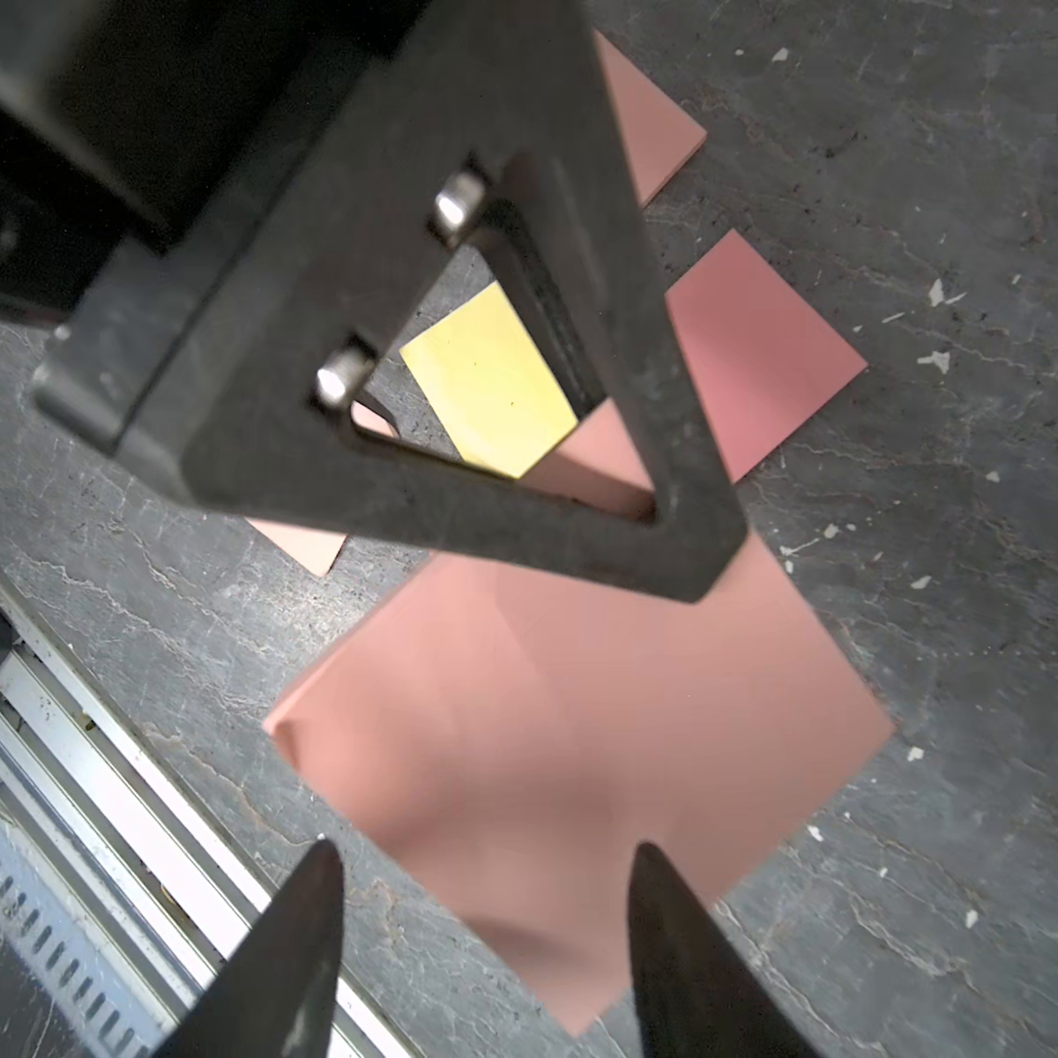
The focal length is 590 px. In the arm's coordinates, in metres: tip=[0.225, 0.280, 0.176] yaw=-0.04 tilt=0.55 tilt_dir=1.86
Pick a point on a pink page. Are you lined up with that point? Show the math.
Pink page: at (537, 721)
Going straight down, the gripper lands at: (504, 847)
Offset right in the picture ≈ 0.005 m
Offset up in the picture ≈ 0.021 m
Picture right, in the arm's axes = (cos(yaw), sin(yaw)) = (cos(-0.04), sin(-0.04)) = (0.999, -0.040)
Picture up, in the arm's axes = (-sin(yaw), cos(yaw)) = (0.040, 0.999)
Move = offset right × picture right + offset up × picture up = 0.005 × (0.999, -0.040) + 0.021 × (0.040, 0.999) = (0.006, 0.021) m
Goal = tip + move = (0.225, 0.280) + (0.006, 0.021) = (0.231, 0.301) m
Length of the move = √(0.006² + 0.021²) = 0.022 m
Lined up (within 0.02 m)? 0.022 ≥ 0.02, so no
